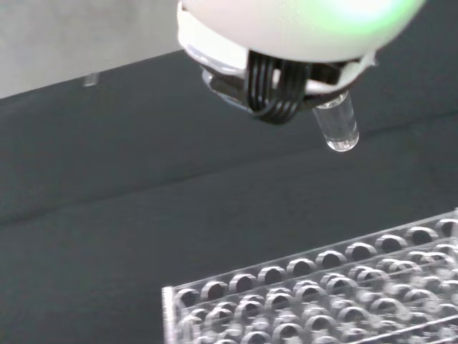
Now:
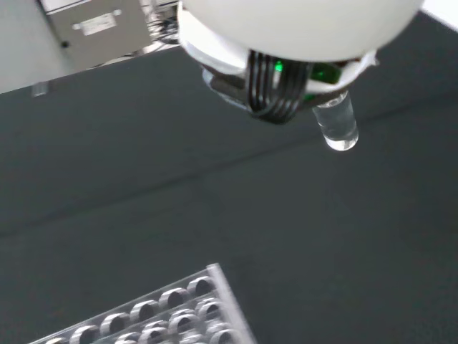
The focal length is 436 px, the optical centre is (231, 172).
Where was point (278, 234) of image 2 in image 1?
out of view
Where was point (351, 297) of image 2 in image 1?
out of view
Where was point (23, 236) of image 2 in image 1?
[233, 172]
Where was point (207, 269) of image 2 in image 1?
[454, 212]
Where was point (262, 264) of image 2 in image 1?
out of view
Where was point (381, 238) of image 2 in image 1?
out of view
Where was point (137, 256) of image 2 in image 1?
[348, 199]
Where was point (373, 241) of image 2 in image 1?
out of view
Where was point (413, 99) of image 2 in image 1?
out of view
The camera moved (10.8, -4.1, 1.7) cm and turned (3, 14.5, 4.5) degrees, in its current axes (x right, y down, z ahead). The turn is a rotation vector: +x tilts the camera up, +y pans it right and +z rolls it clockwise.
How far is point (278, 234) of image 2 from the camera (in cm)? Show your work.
Same point in image 1: out of view, so can't triangulate
Depth: about 46.9 cm
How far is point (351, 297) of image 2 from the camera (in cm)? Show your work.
Same point in image 1: out of view, so can't triangulate
Depth: about 41.0 cm
